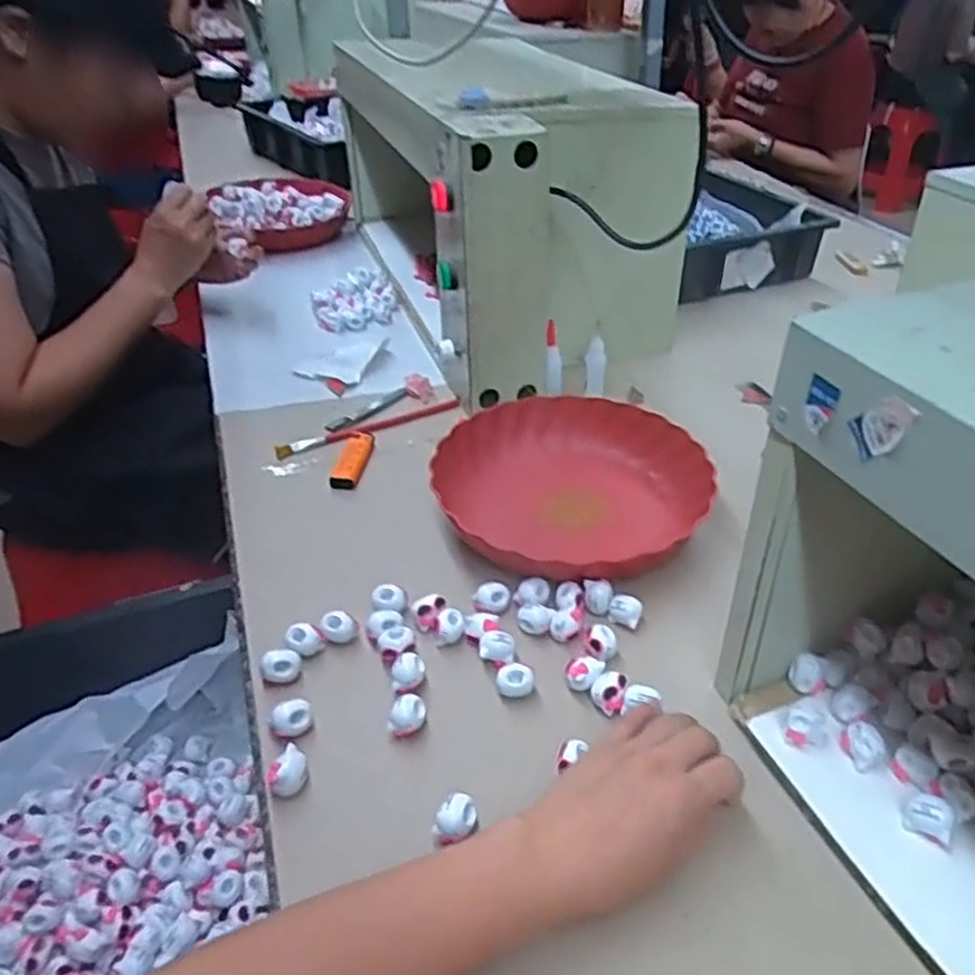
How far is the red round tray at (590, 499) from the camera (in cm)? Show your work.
Edge pixels: (430, 487), (718, 487)
Real size: about 26.4 cm
Size in pixels = 718 - 430 = 288 px
Focal length: about 770 px
Depth = focal length * real size / size in pixels = 770 * 26.4 / 288 = 70.6 cm
